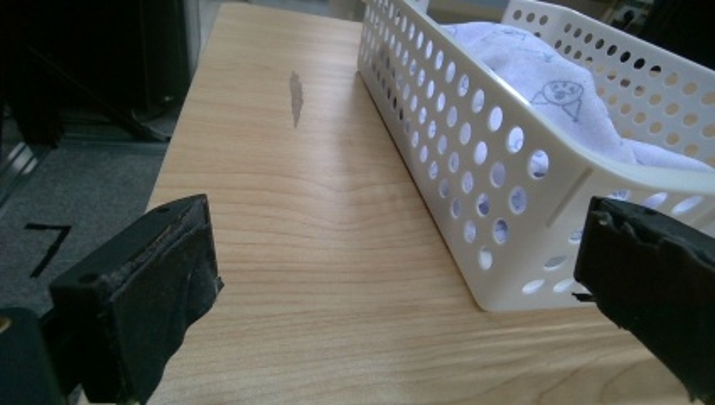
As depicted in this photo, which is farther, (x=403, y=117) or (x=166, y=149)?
(x=166, y=149)

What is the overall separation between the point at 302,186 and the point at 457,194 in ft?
0.263

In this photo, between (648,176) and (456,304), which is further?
(456,304)

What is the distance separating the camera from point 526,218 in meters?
0.125

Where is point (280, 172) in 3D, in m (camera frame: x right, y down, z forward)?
(-0.042, -0.016, 0.201)

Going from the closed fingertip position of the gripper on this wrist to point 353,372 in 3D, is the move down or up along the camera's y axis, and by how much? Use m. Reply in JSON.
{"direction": "down", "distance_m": 0.056}

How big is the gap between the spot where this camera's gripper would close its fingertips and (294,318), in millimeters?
59

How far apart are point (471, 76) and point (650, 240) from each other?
10.3cm

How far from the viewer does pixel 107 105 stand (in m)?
1.094

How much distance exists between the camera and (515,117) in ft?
0.417

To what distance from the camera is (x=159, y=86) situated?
1194mm

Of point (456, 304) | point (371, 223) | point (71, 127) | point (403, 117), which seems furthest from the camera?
point (71, 127)

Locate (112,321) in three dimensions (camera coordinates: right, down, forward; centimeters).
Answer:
(-3.7, 1.8, 5.5)

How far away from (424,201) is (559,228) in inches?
3.69

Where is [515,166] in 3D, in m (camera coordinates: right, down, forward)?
(0.056, -0.013, 0.130)

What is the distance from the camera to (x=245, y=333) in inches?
5.05

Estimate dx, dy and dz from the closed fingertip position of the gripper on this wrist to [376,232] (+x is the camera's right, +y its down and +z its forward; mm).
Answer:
(0, 12, 69)

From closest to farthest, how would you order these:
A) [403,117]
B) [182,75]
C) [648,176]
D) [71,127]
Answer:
[648,176]
[403,117]
[71,127]
[182,75]

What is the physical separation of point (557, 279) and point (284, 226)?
4.59 inches

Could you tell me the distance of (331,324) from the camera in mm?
137

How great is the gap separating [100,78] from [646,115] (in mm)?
1308

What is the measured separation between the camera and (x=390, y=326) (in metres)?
0.142

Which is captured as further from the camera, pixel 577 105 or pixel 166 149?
pixel 166 149

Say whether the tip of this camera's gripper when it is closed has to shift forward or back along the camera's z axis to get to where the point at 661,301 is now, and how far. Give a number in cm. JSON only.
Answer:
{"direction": "back", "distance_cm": 4.3}

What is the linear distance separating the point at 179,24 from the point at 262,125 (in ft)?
3.907

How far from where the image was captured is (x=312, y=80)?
0.303 m

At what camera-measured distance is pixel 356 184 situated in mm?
207
